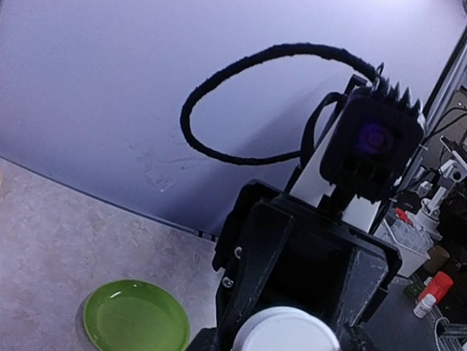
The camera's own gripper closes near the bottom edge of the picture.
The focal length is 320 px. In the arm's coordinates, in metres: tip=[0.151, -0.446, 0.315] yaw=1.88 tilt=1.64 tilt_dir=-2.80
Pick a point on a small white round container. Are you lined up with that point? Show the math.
Small white round container: pixel (285, 349)
Where the gripper would land, going straight down: (280, 340)
Error right in the image ≈ -0.002 m
Error up in the image ≈ -0.009 m
Image right, in the arm's axes = (cos(yaw), sin(yaw)) = (cos(1.88), sin(1.88)) = (-0.304, 0.953)
Image up, in the arm's axes = (-sin(yaw), cos(yaw)) = (-0.953, -0.304)
Move = error right · image right + error up · image up = -0.002 · (-0.304, 0.953) + (-0.009) · (-0.953, -0.304) = (0.009, 0.001) m
Goal = tip + move = (0.151, -0.446) + (0.009, 0.001) = (0.160, -0.445) m
Length of the move = √(0.009² + 0.001²) = 0.009 m
Lined up (within 0.02 m)? 0.009 < 0.02, so yes
